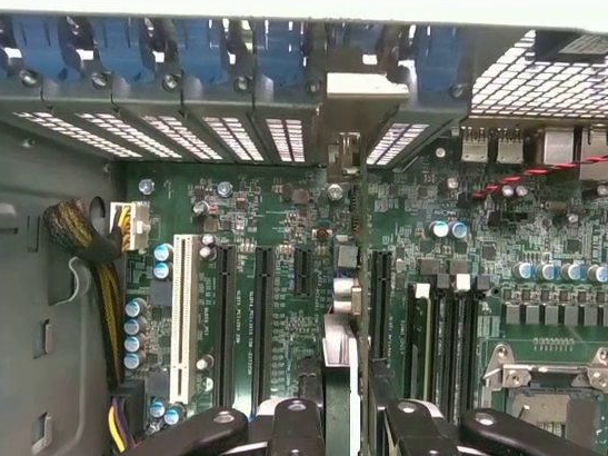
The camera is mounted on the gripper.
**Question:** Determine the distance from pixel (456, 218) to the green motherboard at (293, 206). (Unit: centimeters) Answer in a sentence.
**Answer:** Taking depth into account, pixel (456, 218) and the green motherboard at (293, 206) are 8.7 cm apart.

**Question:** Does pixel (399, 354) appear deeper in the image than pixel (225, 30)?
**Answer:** yes

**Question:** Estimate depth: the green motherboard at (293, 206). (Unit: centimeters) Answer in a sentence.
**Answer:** In this image, the depth of the green motherboard at (293, 206) is roughly 23.3 cm.

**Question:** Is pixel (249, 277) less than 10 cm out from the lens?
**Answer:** no

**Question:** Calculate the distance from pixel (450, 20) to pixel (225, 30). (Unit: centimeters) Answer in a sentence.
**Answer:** As the crow flies, pixel (450, 20) to pixel (225, 30) is 6.3 cm.

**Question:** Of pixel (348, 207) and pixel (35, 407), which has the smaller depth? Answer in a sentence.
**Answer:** Between pixel (348, 207) and pixel (35, 407), the lens is nearest to pixel (35, 407).

